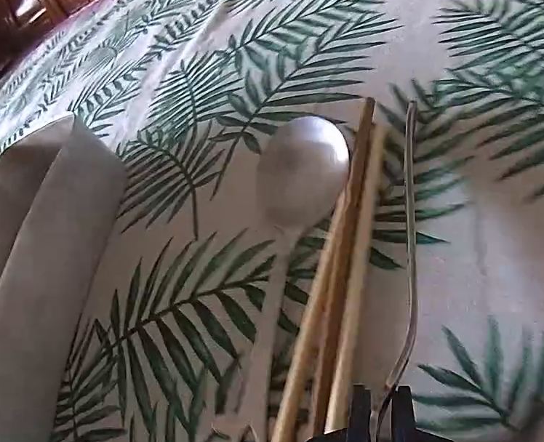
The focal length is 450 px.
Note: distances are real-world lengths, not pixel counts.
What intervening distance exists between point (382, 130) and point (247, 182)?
6.8cm

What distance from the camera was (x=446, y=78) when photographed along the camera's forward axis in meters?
0.198

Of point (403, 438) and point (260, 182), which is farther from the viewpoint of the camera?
point (260, 182)

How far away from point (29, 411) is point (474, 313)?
8.14 inches

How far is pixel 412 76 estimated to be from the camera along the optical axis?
209 millimetres

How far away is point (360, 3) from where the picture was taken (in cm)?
27.5

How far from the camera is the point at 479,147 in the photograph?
0.167m

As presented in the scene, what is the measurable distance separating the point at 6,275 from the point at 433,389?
19.3 cm

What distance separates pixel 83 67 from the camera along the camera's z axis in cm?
48.6

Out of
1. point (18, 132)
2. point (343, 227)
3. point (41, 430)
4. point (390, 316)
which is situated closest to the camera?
point (390, 316)

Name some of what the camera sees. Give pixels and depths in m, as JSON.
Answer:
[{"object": "grey tray", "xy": [20, 295], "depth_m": 0.194}, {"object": "large metal spoon", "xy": [303, 175], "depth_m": 0.188}, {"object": "wooden chopsticks", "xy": [343, 266], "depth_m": 0.160}, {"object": "metal fork", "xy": [410, 237], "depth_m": 0.159}]

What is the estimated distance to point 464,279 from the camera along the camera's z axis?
14.0 cm

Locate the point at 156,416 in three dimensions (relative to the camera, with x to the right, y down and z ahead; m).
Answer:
(-0.051, 0.077, 0.169)

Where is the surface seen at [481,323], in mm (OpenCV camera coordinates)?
(66, 32, 129)

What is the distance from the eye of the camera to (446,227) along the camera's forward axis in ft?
0.505

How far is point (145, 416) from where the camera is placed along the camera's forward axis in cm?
17.2
